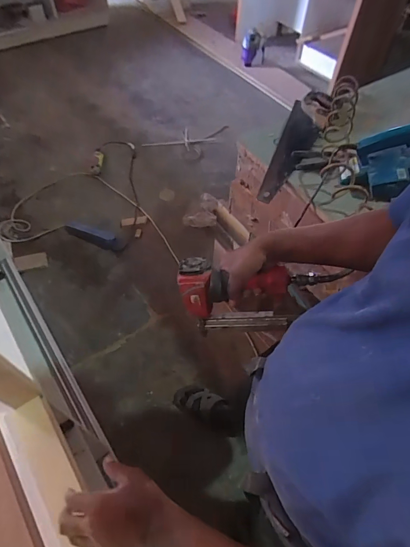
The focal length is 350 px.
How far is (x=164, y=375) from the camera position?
147.4 centimetres

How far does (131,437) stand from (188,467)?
0.24m

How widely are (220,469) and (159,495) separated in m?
0.99

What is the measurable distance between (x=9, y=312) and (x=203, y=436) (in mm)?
817

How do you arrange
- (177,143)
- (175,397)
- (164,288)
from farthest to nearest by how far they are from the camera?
(177,143), (164,288), (175,397)

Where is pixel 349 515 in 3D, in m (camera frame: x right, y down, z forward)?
(0.119, 0.197, 0.286)

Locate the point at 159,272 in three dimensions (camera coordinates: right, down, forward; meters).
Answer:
(-0.239, -0.006, 1.854)

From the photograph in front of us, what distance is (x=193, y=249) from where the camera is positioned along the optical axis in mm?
1953

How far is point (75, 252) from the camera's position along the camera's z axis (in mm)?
1824

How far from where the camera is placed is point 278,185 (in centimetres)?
90.4

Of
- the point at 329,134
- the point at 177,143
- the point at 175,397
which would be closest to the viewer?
the point at 329,134

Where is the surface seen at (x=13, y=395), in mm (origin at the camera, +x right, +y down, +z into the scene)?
(-321, 204, 585)

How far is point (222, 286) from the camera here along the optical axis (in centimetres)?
63.2

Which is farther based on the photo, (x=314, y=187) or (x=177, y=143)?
(x=177, y=143)

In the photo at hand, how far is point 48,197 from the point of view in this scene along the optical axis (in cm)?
200.2

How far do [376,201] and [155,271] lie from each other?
119.9 cm

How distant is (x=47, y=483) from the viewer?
1.810ft

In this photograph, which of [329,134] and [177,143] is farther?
[177,143]

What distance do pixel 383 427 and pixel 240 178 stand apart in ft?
3.11

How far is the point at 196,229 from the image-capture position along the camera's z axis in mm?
1946

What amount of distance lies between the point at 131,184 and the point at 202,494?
64.41 inches

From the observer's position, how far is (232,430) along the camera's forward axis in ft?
4.39

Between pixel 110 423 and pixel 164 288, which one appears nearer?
pixel 110 423
